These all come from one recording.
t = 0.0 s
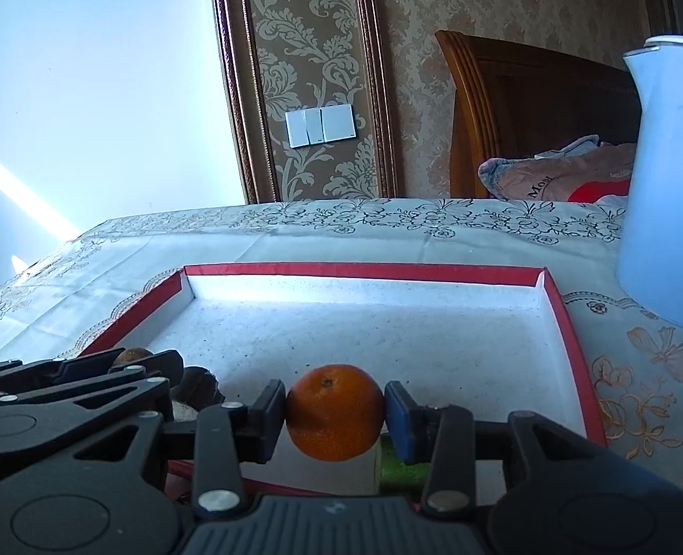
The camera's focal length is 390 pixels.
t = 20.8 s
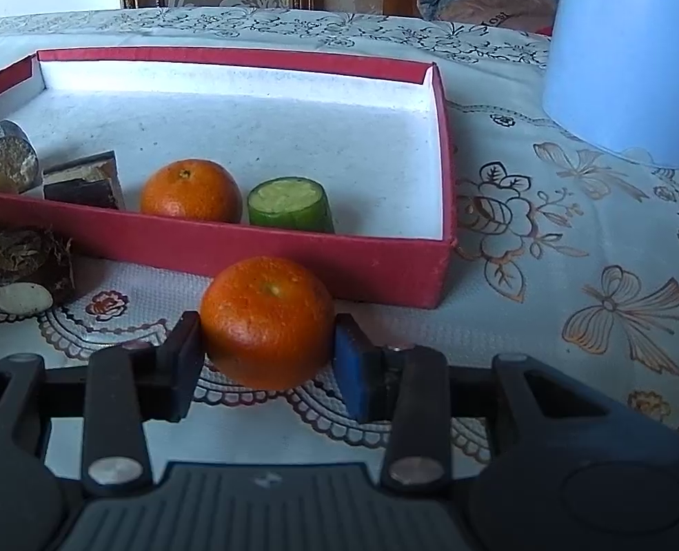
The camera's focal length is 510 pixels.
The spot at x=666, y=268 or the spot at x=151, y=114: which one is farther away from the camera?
spot at x=151, y=114
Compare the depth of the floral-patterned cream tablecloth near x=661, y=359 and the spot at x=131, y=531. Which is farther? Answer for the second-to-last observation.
floral-patterned cream tablecloth near x=661, y=359
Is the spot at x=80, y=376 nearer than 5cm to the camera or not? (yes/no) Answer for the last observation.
No
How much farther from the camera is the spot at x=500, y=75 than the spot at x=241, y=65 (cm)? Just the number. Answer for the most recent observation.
8
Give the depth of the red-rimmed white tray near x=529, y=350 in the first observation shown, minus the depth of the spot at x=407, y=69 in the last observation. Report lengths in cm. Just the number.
-8
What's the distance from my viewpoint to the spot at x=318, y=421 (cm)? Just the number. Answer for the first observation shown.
12
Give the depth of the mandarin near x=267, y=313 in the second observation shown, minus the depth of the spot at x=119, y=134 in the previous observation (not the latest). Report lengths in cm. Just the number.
-64
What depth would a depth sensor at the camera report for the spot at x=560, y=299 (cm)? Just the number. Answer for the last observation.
20
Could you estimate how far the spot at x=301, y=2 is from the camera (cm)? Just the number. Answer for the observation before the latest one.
77
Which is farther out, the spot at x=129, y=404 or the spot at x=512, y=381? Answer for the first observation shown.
spot at x=512, y=381
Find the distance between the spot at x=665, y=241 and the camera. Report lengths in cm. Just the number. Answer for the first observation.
23
